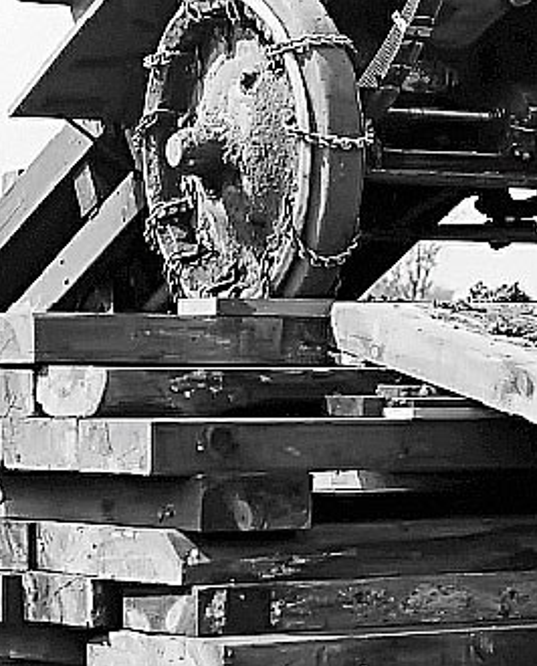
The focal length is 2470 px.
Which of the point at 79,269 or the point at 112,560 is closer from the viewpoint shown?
the point at 112,560

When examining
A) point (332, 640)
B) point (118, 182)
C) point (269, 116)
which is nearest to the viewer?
point (332, 640)

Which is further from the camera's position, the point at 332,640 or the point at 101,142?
the point at 101,142

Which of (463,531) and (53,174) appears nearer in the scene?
(463,531)

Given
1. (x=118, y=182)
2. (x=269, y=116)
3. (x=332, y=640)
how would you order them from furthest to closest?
(x=118, y=182)
(x=269, y=116)
(x=332, y=640)

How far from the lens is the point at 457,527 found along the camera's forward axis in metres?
6.83

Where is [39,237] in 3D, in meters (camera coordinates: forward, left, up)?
(9.05, 0.84, 0.35)

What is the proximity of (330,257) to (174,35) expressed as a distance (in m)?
1.15

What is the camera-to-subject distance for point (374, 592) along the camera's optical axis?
21.5 ft

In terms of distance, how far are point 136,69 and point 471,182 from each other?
132 centimetres

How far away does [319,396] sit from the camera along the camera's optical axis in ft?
22.6

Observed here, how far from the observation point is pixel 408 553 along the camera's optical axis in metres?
6.74

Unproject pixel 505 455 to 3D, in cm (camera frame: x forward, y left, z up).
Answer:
(702, -67, -35)

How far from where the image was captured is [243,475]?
6.46 meters

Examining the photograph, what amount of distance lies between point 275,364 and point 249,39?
122 centimetres

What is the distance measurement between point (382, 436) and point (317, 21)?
135 cm

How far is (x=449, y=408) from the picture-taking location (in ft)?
23.0

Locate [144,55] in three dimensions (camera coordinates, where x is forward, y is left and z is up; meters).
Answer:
(8.37, 0.42, 0.94)

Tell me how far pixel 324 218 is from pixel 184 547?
1.21 metres

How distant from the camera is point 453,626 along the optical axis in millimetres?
6699

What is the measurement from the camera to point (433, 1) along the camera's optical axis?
7.43 metres

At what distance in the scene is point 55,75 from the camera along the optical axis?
8.35 m

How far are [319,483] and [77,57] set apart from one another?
169 centimetres
